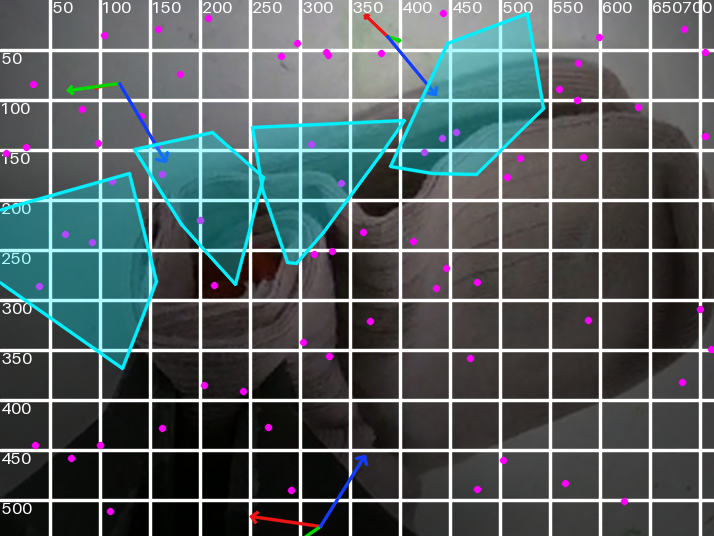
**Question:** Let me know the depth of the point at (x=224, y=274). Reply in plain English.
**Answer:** Seen from the camera, the point at (x=224, y=274) lies at a depth of 14.5 centimeters.

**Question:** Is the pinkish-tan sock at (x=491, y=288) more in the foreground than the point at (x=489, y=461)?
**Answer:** yes

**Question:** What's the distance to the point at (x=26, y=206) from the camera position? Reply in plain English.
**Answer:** In camera coordinates, the point at (x=26, y=206) has a depth of 13.8 centimeters.

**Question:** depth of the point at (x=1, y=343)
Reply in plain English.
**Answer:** The point at (x=1, y=343) has a depth from the camera of 14.9 centimeters.

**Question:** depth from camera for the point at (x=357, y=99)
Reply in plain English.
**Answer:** The camera sees the point at (x=357, y=99) at a depth of 15.1 centimeters.

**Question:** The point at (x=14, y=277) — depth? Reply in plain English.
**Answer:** In this image, the depth of the point at (x=14, y=277) is roughly 14.3 centimeters.

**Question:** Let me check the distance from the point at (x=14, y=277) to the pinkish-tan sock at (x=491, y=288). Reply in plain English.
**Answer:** The Euclidean distance from the point at (x=14, y=277) to the pinkish-tan sock at (x=491, y=288) measures 8.8 centimeters.

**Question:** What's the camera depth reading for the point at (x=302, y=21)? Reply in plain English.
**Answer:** Along the camera's viewing axis, the point at (x=302, y=21) is 14.0 centimeters out.

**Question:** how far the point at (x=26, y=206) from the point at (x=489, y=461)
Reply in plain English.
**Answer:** The direct distance between the point at (x=26, y=206) and the point at (x=489, y=461) works out to 12.8 centimeters.

